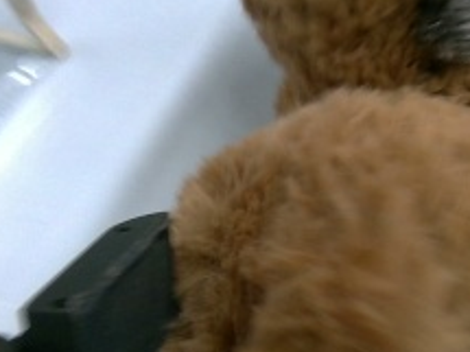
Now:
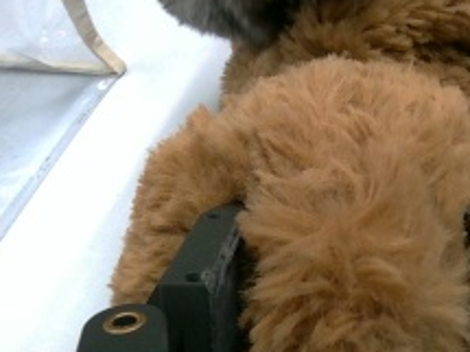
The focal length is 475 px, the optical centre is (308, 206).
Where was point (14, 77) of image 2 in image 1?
out of view
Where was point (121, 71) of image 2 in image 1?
[55, 50]
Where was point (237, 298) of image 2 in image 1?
on the gripper
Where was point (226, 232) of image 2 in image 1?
on the gripper
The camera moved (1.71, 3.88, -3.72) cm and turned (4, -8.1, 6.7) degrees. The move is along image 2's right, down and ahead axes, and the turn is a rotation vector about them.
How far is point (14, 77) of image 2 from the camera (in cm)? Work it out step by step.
Match in image 1: out of view, so can't triangulate
Estimated depth ≈ 32.2 cm
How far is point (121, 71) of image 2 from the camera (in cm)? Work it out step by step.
Match in image 1: (55, 50)
Lens distortion: small
Without the rotation = (55, 50) rotated by (-4, 8.1, -6.7) degrees = (126, 119)
Disparity in y = 119 - 71 = 48 px
Pixels from centre = 119 - 206 = -87 px
Depth = (focal length · move down - pixels from centre · move ahead) / disparity = (475 · 3.88 - (-87) · (-3.72)) / 48 = (1843 - 323.64) / 48 = 1519.36 / 48 = 31.7 cm
